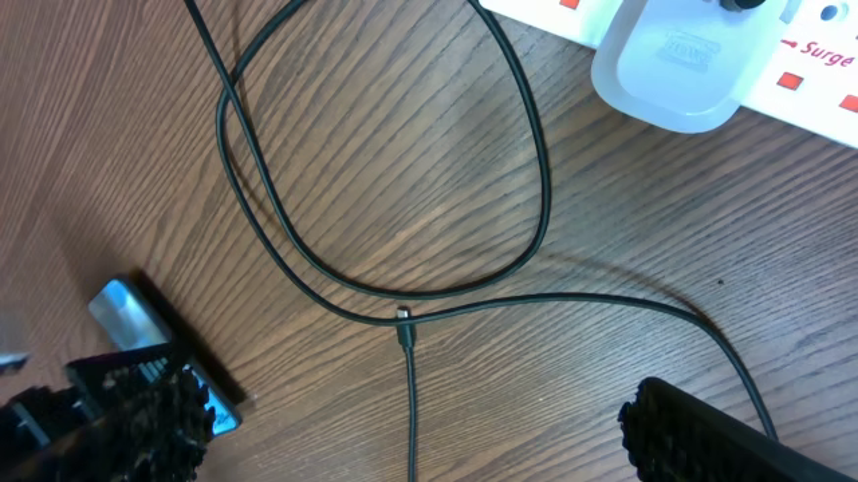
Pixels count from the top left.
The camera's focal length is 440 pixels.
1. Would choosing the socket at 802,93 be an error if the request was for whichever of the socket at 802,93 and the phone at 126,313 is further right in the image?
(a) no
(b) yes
(a)
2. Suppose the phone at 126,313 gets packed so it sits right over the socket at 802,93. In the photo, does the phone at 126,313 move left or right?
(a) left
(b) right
(b)
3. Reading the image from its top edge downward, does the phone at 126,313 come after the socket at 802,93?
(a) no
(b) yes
(b)
